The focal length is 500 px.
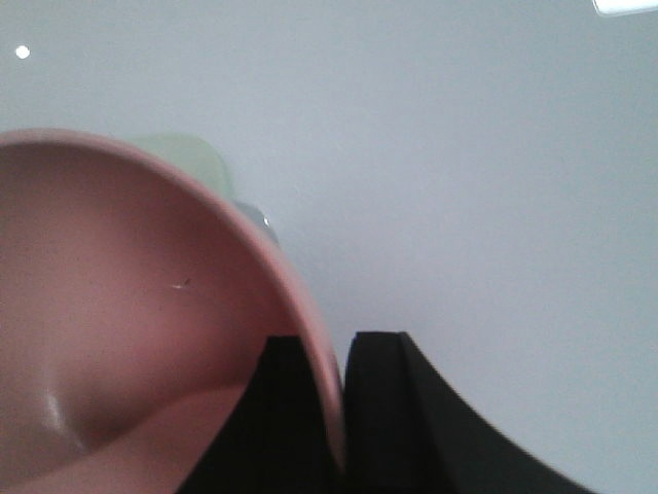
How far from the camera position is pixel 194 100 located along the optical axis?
39.5 cm

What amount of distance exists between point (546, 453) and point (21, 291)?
0.256 m

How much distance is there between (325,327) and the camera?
307 mm

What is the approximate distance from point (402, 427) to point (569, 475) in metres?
0.232

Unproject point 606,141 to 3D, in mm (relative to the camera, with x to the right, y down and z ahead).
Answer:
(179, -60, 327)

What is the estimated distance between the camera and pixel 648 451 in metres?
0.261

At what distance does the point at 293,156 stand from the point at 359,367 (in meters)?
0.279

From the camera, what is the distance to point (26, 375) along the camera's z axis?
152 millimetres

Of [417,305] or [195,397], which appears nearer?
[195,397]

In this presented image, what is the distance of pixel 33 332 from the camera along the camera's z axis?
15.3 centimetres

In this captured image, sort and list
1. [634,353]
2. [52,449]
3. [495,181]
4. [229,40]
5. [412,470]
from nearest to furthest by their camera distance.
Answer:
1. [412,470]
2. [52,449]
3. [634,353]
4. [495,181]
5. [229,40]

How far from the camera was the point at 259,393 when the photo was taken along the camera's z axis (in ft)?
0.300

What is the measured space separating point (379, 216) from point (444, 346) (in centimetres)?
9.3

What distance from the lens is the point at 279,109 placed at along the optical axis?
381mm

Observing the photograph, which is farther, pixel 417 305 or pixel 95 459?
pixel 417 305

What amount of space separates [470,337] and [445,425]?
230 mm

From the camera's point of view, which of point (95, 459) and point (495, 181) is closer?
point (95, 459)

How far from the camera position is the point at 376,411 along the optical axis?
0.086 meters

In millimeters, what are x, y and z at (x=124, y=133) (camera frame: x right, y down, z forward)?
(-154, -78, 390)

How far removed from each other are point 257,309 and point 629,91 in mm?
312

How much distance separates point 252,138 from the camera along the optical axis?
0.375 m

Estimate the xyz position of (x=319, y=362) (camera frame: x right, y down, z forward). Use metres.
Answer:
(-0.001, 0.026, 0.104)

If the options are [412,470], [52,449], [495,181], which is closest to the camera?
[412,470]
